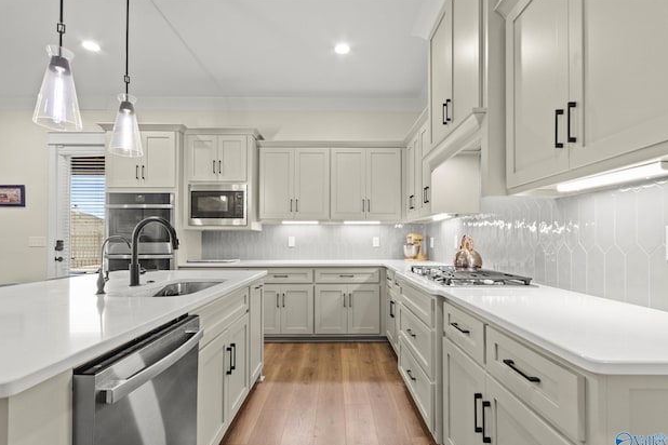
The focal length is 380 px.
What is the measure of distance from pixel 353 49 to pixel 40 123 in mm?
2577

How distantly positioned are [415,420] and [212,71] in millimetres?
3724

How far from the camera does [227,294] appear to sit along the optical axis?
2046 mm

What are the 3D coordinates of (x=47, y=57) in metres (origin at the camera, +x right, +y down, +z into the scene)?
(-2.86, -1.64, 3.78)

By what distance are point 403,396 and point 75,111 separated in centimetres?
264

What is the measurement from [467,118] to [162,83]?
3.73 meters

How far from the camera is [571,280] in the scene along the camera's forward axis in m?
1.77

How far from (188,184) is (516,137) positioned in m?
3.64

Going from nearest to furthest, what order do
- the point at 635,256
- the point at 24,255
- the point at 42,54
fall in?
the point at 635,256
the point at 42,54
the point at 24,255

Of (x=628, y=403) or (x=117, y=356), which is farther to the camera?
(x=117, y=356)

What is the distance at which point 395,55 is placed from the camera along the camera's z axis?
11.8ft

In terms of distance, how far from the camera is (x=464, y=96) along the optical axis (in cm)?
197

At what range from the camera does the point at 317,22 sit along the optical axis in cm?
303

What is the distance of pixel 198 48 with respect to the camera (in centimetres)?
347

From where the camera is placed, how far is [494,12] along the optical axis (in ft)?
5.73

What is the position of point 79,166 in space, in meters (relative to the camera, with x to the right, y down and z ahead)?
(-3.22, -0.70, 4.78)

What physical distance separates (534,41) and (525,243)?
3.74 ft

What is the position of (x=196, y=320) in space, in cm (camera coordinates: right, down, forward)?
(-56, 40, 154)

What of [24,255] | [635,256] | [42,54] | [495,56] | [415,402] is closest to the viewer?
[635,256]

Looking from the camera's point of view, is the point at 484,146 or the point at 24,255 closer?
the point at 484,146

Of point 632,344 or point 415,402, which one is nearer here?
point 632,344

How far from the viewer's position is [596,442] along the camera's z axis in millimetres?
822

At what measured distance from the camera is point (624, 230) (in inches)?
57.9
